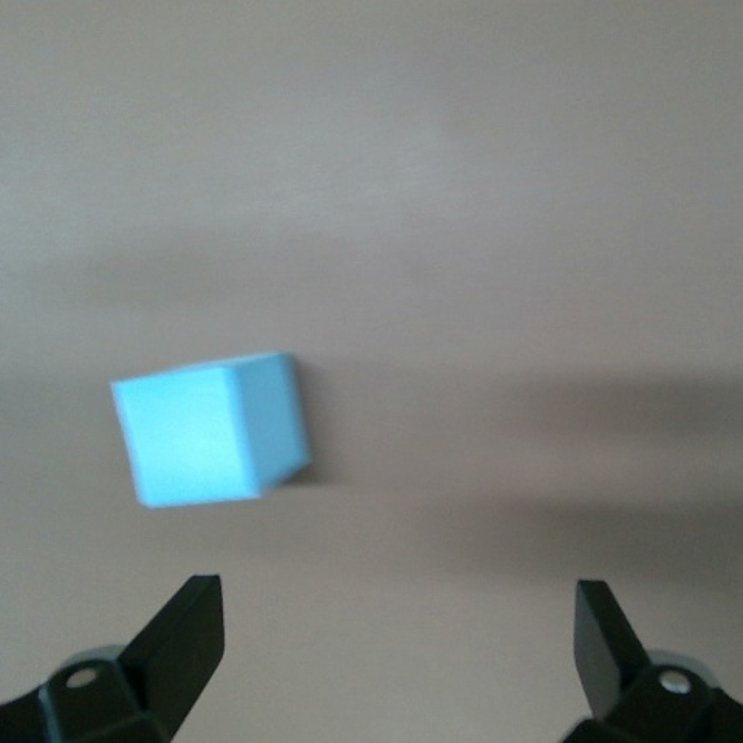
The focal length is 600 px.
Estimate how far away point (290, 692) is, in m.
0.348
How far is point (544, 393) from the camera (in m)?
0.296
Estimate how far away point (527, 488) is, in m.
0.305
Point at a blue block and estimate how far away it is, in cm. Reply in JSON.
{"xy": [214, 432], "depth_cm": 26.0}
